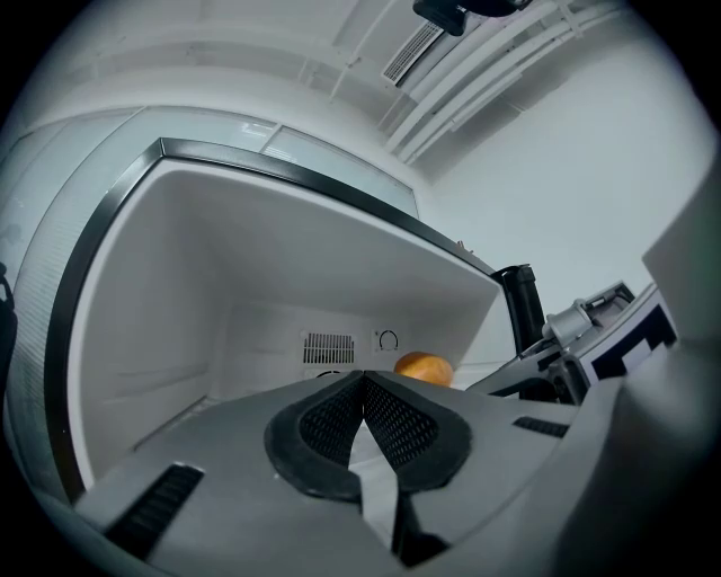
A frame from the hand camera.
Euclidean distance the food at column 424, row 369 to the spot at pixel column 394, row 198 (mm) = 1150
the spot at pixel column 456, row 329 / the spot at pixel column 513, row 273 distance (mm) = 125
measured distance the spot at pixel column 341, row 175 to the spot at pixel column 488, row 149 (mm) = 1172
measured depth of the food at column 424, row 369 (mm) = 178
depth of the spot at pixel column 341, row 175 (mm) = 884
